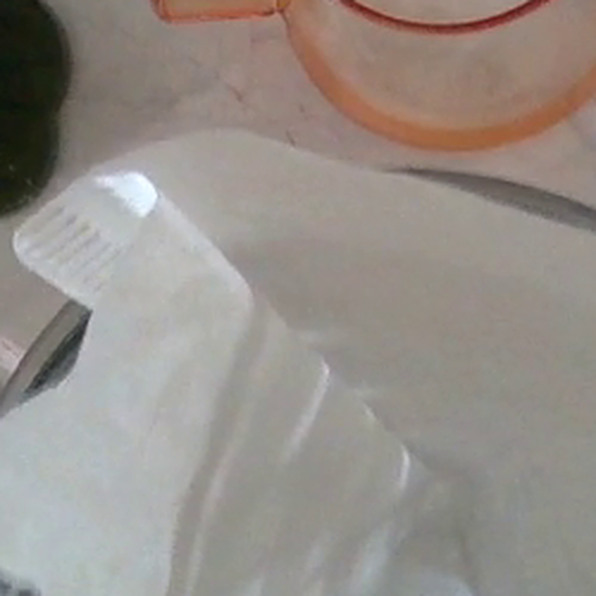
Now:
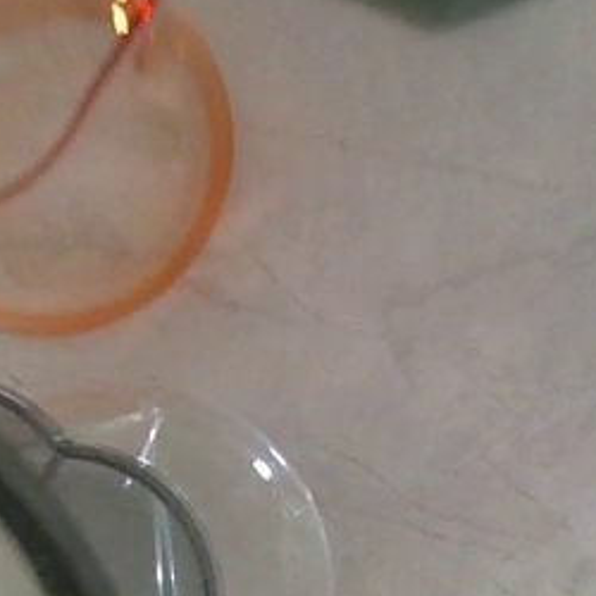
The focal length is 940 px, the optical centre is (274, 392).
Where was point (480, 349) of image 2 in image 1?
out of view
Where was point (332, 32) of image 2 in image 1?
out of view
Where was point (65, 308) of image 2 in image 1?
[439, 123]
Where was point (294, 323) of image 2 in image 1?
out of view
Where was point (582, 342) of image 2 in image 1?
out of view
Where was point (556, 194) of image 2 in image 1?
out of view
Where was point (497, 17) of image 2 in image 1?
out of view
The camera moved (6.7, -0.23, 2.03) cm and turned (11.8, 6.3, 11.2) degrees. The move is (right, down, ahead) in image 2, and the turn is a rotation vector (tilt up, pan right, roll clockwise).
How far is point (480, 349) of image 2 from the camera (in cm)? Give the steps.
Same point in image 1: out of view, so can't triangulate
Depth by eye ≈ 25.8 cm
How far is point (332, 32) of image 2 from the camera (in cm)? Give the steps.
Same point in image 1: out of view, so can't triangulate
Depth by eye ≈ 26.7 cm
